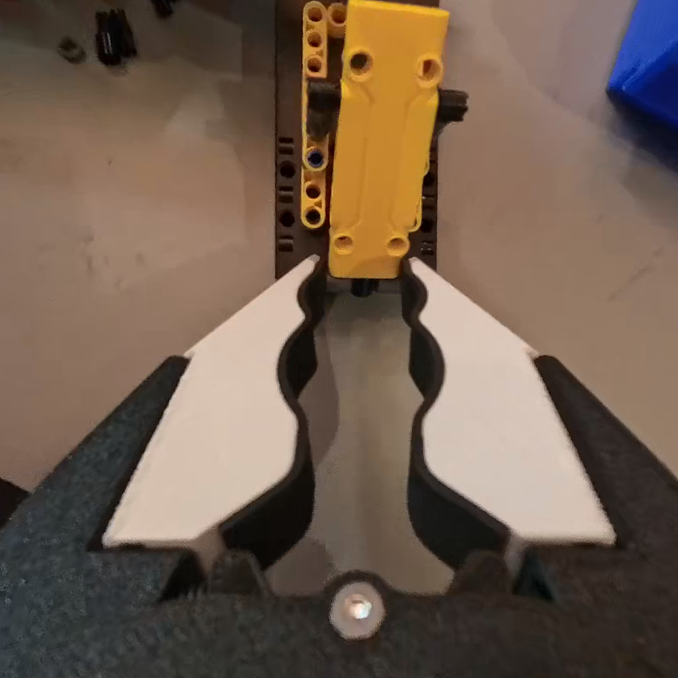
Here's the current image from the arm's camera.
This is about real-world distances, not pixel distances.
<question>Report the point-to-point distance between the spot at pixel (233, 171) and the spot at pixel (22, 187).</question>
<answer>They're about 0.072 m apart.</answer>
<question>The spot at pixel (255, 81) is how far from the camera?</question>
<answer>I'd say 0.180 m.</answer>
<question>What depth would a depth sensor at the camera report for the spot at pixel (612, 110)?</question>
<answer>Depth: 0.200 m.</answer>
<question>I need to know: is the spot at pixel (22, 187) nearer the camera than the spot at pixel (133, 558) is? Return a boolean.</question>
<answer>false</answer>
